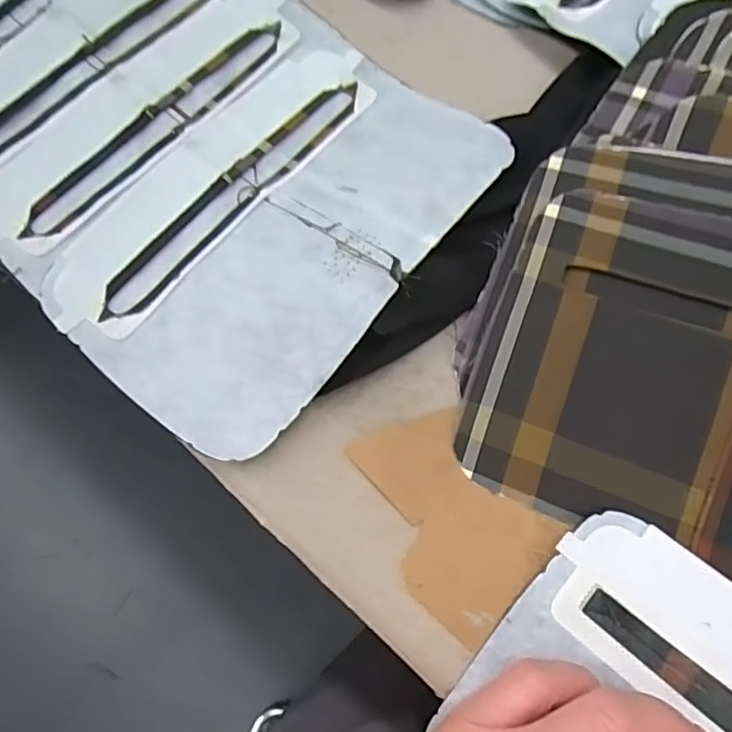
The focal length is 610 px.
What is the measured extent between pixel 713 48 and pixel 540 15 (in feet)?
0.263

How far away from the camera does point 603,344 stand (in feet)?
0.777

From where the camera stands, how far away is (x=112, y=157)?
0.283 meters

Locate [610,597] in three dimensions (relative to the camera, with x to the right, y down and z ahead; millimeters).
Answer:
(88, 84, 221)

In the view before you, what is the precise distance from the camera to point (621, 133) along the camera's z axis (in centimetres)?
26.1

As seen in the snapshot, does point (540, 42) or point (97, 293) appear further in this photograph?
point (540, 42)

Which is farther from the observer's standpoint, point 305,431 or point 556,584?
point 305,431

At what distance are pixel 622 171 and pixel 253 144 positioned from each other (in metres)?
0.163

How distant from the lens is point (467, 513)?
0.232 metres

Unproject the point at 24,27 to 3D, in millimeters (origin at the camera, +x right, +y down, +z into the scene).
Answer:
(-168, -167, 301)

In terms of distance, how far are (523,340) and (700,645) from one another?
0.125 metres

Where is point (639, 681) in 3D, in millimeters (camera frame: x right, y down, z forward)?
(95, 109, 212)

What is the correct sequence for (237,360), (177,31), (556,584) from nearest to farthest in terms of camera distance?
1. (556,584)
2. (237,360)
3. (177,31)

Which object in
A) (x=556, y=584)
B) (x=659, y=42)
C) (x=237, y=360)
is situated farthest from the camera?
(x=659, y=42)

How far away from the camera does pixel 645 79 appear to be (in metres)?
0.265

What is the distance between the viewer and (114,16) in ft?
1.009

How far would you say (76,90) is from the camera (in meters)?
0.294

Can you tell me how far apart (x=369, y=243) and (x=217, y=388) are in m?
0.086

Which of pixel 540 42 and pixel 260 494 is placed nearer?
pixel 260 494

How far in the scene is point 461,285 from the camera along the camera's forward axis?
0.253 m

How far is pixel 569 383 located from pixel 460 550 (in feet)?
0.251

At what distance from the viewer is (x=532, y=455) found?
237 mm

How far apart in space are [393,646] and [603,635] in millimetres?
75
